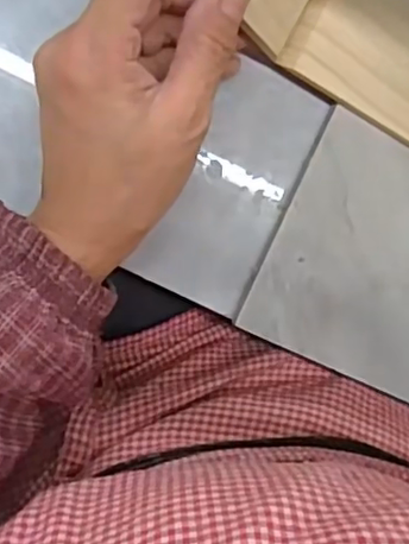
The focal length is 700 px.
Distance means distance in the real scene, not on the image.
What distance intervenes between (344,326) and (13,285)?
0.530 feet

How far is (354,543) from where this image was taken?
199mm

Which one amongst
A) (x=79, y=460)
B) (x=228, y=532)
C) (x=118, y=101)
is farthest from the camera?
(x=79, y=460)

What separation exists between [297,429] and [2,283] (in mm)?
177

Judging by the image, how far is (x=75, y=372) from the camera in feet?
0.85

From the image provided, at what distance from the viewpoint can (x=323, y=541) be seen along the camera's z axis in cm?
20.2

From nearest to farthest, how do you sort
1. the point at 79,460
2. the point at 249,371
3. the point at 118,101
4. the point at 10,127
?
the point at 118,101 → the point at 10,127 → the point at 79,460 → the point at 249,371

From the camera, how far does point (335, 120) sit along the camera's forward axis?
1.051 ft

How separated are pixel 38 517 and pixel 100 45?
0.16m

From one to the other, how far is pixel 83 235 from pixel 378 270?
149 mm

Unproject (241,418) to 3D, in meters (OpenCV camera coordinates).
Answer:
(0.019, 0.073, 0.355)

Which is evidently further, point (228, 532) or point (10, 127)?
point (10, 127)

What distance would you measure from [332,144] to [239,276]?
7.5 cm

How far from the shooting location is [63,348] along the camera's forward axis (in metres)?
0.25

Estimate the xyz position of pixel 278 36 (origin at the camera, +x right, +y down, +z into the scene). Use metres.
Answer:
(0.032, -0.102, 0.297)

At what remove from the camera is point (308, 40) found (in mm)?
304

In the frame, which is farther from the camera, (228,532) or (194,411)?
(194,411)

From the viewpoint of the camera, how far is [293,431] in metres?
0.35

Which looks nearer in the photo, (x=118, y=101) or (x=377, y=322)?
(x=118, y=101)

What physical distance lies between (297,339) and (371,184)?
81 millimetres

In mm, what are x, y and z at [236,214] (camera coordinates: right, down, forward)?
(15, -27, 330)

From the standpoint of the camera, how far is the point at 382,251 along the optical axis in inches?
13.20

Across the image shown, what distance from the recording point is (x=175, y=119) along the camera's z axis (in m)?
0.25
